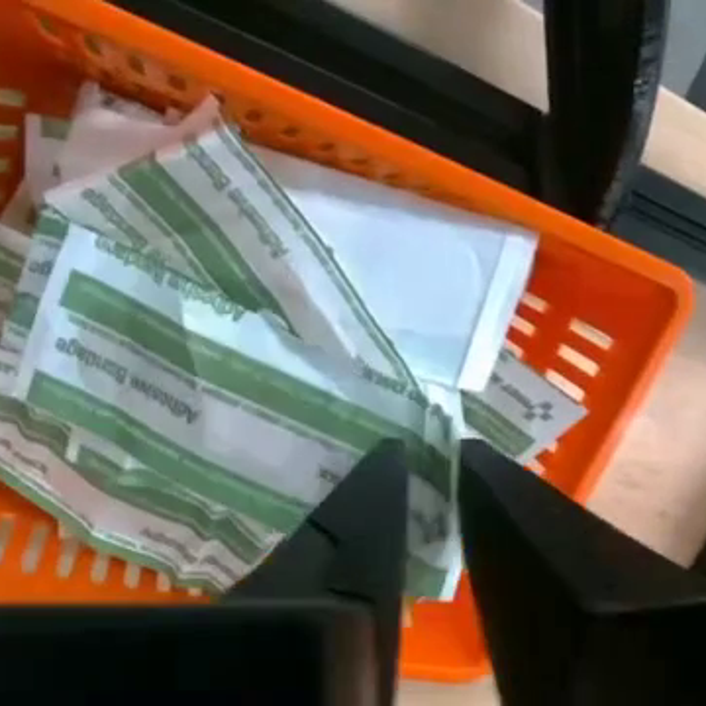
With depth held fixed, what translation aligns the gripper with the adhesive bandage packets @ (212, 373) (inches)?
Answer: Left by 1.6 inches, then up by 0.5 inches.
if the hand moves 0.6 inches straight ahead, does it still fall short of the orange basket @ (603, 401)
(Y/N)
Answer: Y.
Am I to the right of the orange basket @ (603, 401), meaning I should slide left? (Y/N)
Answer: N.
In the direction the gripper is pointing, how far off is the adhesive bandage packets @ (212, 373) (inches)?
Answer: 0.4 inches.
